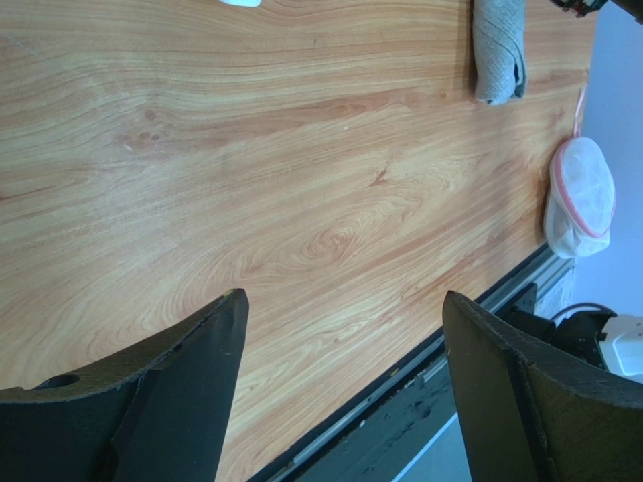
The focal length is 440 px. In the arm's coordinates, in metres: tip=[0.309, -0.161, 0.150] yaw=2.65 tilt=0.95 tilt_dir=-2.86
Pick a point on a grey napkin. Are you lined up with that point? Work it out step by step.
Grey napkin: at (497, 39)
Spot straight below the gripper: (167, 228)
Gap right in the image ≈ 0.304 m
Gap up in the image ≈ 0.136 m
Image right, in the arm's axes = (cos(yaw), sin(yaw)) = (cos(2.65), sin(2.65)) = (-0.882, 0.472)
Image up, in the arm's axes = (-sin(yaw), cos(yaw)) = (-0.472, -0.882)
Move = gap right · image right + gap up · image up = 0.304 · (-0.882, 0.472) + 0.136 · (-0.472, -0.882) = (-0.332, 0.024) m
Goal = tip + move = (0.309, -0.161) + (-0.332, 0.024) = (-0.023, -0.137) m
Length of the move = √((-0.332)² + 0.024²) = 0.333 m
Lined up (within 0.02 m)? 0.333 ≥ 0.02, so no
